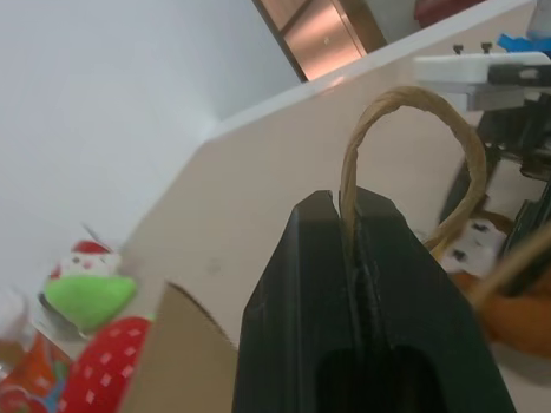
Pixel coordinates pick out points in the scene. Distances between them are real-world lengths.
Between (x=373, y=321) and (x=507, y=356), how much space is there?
8.50 inches

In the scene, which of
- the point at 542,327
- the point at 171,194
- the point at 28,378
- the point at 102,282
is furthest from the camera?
the point at 171,194

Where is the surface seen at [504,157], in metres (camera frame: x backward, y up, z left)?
(-0.248, 0.027, -0.125)

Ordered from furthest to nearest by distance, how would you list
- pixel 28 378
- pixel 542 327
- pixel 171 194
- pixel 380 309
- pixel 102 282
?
pixel 171 194 > pixel 102 282 > pixel 28 378 > pixel 542 327 > pixel 380 309

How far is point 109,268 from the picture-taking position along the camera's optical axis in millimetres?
535

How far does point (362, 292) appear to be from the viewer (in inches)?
2.64

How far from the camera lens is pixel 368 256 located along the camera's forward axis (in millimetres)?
69

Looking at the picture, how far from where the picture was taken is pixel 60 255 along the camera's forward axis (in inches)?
24.55

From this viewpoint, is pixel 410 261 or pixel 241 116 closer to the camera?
pixel 410 261

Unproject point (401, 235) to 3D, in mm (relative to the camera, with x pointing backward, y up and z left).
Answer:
(-73, -5, -20)

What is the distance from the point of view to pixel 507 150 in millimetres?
240

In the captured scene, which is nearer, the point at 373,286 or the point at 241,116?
the point at 373,286

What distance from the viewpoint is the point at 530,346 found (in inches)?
8.16

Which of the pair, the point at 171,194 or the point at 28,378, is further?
the point at 171,194

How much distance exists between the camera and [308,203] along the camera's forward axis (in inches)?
3.32

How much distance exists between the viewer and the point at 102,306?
51.3 cm

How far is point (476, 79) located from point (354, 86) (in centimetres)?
50.2

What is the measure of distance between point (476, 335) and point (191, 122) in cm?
83.7

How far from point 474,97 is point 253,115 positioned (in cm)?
65.8

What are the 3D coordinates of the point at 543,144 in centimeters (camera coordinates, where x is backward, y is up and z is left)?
(-22.4, 3.1, -13.4)

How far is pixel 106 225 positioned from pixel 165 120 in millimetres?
226

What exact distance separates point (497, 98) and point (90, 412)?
1.106ft

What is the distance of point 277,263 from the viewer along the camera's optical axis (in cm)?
7.4
